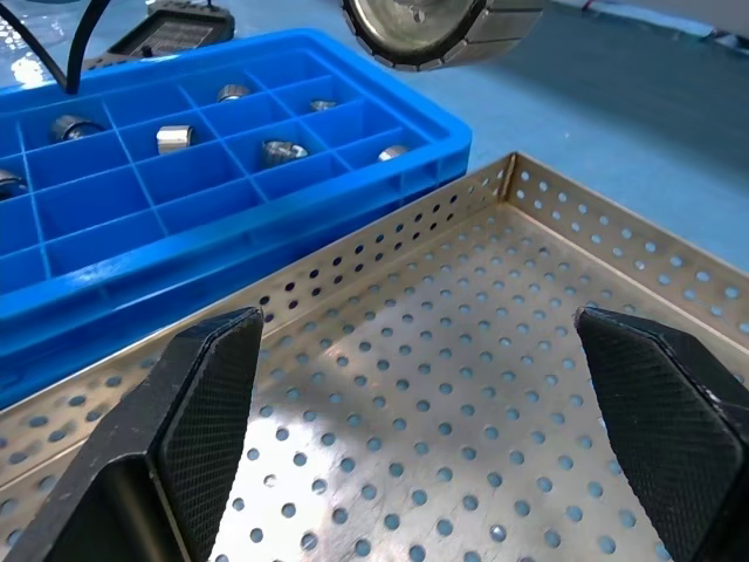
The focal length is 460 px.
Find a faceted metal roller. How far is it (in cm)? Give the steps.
Pixel: (172, 137)
Edge pixels: (157, 142), (194, 131)
Size in the image = √((194 - 157)² + (142 - 131)²) = 39 px
Real size ≈ 2.5 cm
Depth = focal length · real size / size in the image = 460 · 2.5 / 39 = 29.5 cm
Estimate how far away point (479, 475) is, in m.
0.193
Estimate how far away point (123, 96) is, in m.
0.339
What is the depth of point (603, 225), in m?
0.273
